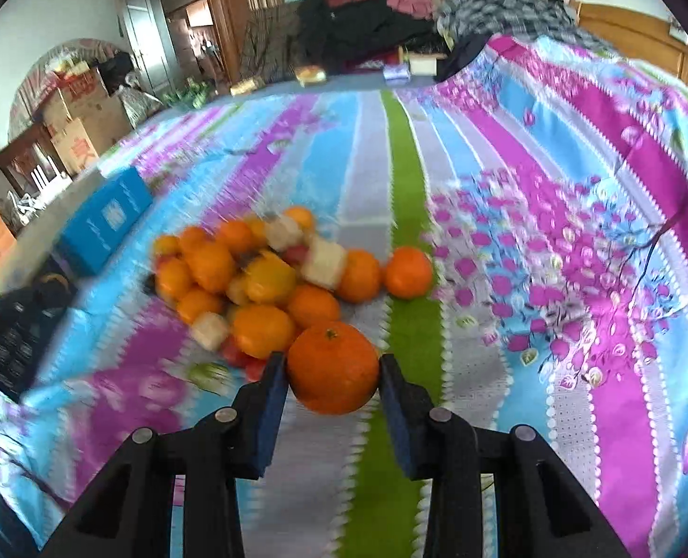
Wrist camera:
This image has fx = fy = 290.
Question: Is the point at (511,395) at less than 10 cm from the camera?
Answer: no

Question: What is the distance between the camera and the point at (467,210)? Measure in cm. Just the number.
Answer: 30.5

Question: At what distance from the camera does the point at (160,127) appear? Measure in cm. Just the number.
Answer: 77.4

